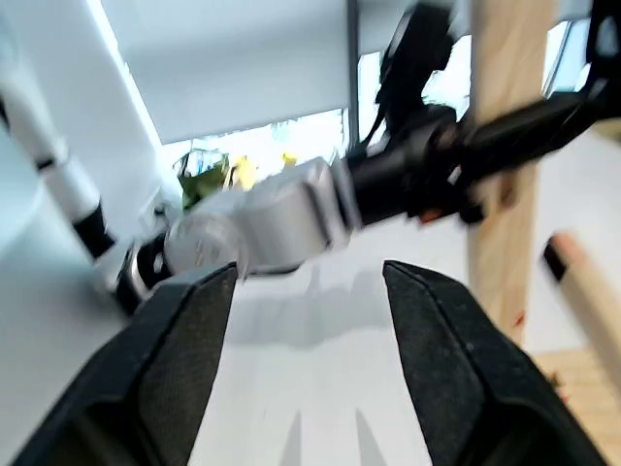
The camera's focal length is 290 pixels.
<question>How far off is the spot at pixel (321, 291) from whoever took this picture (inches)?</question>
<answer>15 inches</answer>
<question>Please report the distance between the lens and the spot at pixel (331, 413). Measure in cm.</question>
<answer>26 centimetres</answer>
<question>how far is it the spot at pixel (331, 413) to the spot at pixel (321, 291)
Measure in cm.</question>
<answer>14 centimetres</answer>
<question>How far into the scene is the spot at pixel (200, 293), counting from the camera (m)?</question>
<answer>0.07 metres</answer>
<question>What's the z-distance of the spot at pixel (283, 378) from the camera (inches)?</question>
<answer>12 inches</answer>
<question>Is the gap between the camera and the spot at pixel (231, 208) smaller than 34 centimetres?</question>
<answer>Yes</answer>
